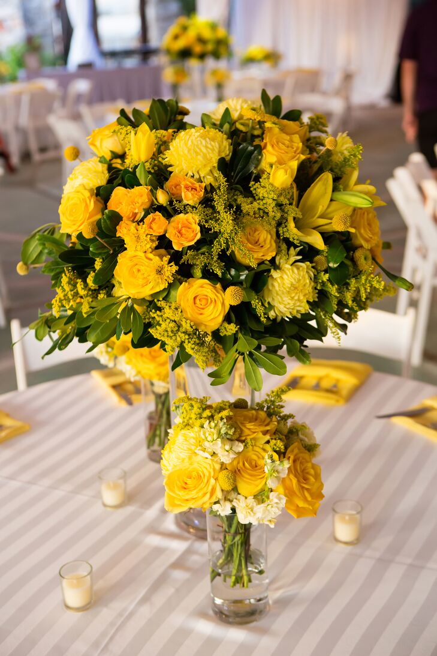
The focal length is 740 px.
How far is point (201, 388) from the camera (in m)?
1.43
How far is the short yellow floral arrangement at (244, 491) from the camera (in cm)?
107.9
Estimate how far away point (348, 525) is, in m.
1.42
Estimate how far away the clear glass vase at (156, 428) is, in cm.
165.9
